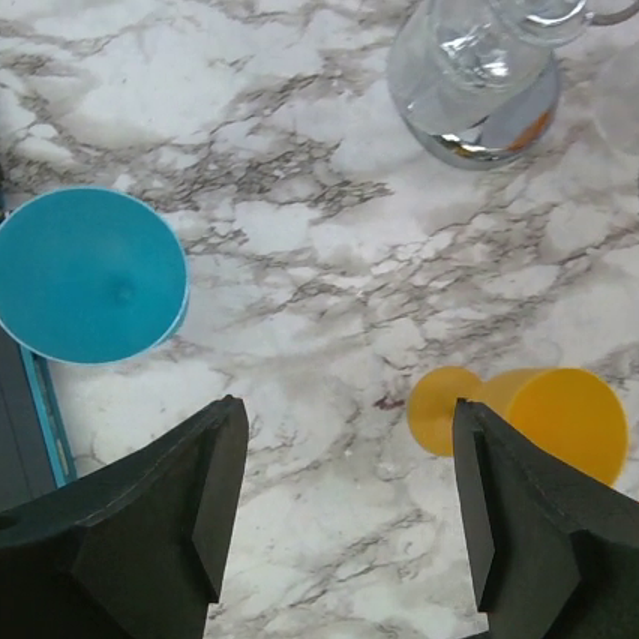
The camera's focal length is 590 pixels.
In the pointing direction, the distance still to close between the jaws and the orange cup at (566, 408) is 0.105 metres.
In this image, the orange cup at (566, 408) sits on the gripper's right.
